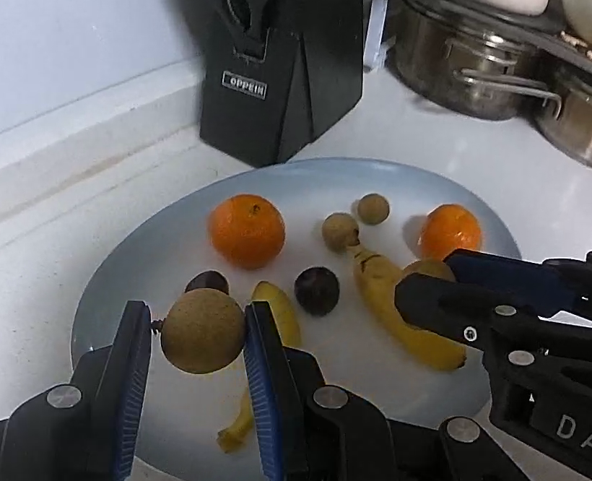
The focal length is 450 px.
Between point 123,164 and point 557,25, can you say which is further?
point 557,25

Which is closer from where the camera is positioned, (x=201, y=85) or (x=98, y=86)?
(x=98, y=86)

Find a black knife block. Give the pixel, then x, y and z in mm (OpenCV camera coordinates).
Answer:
(281,29), at (-5, -149, 292)

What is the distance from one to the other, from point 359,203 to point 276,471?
0.268 metres

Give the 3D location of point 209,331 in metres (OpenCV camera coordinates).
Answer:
(-0.021, 0.023, 0.110)

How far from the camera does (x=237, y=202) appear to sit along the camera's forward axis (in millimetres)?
272

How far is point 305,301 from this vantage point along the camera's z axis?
0.262 m

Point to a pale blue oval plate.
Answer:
(476, 203)

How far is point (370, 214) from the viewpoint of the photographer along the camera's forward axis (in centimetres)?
32.4

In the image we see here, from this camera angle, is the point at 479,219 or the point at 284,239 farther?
the point at 479,219

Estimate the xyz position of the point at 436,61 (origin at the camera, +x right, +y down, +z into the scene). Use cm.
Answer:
(17.1, -19.9, 46.8)

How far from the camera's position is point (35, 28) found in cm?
24.0

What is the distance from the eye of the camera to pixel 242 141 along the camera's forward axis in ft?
1.186

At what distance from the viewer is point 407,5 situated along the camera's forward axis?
46.6 centimetres

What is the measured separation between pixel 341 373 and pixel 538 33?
41.0cm

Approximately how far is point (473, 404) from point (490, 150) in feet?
1.030

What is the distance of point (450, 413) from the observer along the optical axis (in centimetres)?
22.3

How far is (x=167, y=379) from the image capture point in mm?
225

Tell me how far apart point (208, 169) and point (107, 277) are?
151 millimetres

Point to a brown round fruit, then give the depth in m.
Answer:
(203, 334), 0.109 m
